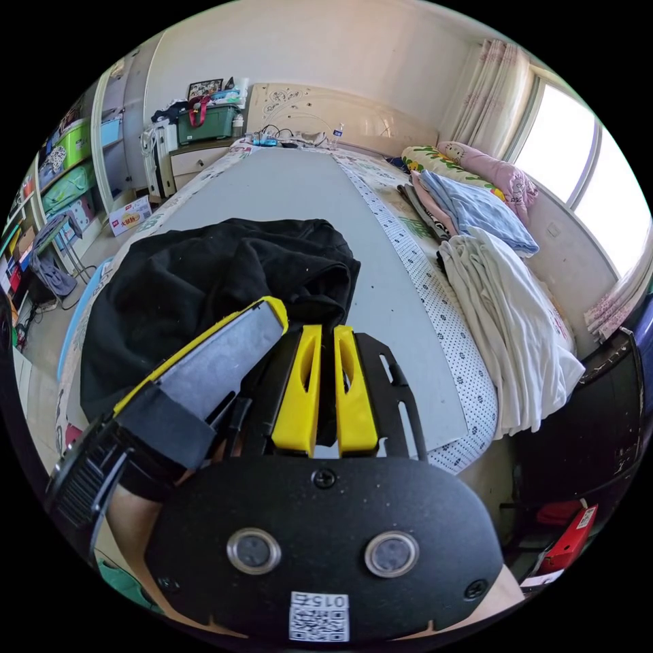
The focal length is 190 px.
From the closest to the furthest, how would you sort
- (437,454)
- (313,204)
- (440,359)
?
(437,454), (440,359), (313,204)

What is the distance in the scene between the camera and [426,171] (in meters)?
0.648

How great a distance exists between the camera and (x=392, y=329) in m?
0.306

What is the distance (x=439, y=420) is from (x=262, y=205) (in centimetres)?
64.4

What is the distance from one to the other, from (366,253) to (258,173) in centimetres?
69.8

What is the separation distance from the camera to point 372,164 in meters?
1.322

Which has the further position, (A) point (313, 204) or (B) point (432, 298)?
(A) point (313, 204)

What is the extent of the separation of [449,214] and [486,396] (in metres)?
0.647

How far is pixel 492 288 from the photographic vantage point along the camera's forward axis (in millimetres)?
362

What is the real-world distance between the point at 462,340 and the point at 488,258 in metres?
0.243

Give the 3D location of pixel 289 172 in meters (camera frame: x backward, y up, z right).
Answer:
(-0.697, 0.740, -0.183)

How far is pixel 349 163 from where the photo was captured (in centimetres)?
116.5

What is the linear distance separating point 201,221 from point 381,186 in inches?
36.29

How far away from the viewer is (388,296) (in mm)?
350

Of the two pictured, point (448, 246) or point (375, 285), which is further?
point (448, 246)

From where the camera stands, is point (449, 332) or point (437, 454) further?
point (449, 332)

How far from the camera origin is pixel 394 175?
1.220m

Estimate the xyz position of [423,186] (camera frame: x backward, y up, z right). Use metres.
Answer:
(-0.674, 0.679, 0.440)

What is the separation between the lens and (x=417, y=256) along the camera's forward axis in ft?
1.579

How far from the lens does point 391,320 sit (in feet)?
1.041

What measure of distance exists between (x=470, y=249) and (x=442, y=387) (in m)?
0.416

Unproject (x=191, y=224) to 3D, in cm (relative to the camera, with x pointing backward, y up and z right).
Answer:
(-36.6, 27.4, -34.9)

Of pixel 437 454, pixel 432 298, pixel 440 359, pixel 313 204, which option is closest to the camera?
pixel 437 454
